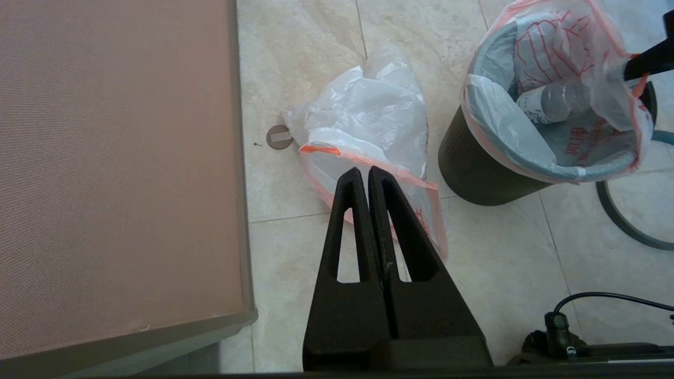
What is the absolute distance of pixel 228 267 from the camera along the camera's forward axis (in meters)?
0.540

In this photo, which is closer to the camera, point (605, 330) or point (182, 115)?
point (182, 115)

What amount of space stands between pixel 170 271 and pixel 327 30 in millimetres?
672

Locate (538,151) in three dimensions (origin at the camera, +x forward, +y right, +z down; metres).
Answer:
(0.449, 0.265, -0.058)

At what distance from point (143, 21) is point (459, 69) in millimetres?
656

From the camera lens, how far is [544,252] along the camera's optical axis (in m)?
0.673

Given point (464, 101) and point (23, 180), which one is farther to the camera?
point (464, 101)

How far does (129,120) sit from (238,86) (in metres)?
0.406

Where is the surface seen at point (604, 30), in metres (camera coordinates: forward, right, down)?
(0.439, 0.346, -0.213)

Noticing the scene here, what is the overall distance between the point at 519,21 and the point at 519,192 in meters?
0.262

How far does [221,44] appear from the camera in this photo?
678 mm

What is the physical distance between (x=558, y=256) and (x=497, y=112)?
0.389 meters

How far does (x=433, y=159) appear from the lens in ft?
2.395

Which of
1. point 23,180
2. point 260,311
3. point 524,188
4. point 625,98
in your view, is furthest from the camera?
point 260,311

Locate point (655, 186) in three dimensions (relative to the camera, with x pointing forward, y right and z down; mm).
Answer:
(709, 664, -18)

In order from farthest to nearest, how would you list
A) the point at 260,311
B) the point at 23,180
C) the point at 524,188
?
the point at 260,311 → the point at 524,188 → the point at 23,180

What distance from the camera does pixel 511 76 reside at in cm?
51.7

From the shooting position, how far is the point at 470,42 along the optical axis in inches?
32.32

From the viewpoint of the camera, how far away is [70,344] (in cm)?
26.1

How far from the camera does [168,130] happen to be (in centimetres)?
43.0

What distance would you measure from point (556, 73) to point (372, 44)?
435 mm

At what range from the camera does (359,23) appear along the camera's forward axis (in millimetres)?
831
